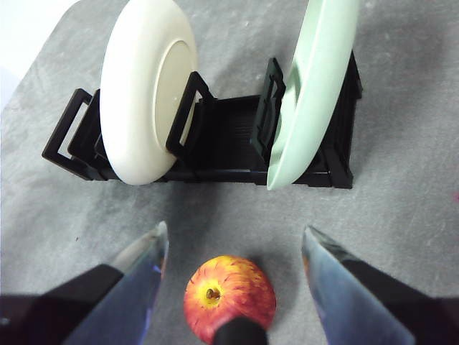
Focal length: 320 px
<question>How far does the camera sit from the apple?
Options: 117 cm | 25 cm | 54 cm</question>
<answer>25 cm</answer>
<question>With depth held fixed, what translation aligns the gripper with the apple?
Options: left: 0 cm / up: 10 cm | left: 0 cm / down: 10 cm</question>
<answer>left: 0 cm / down: 10 cm</answer>
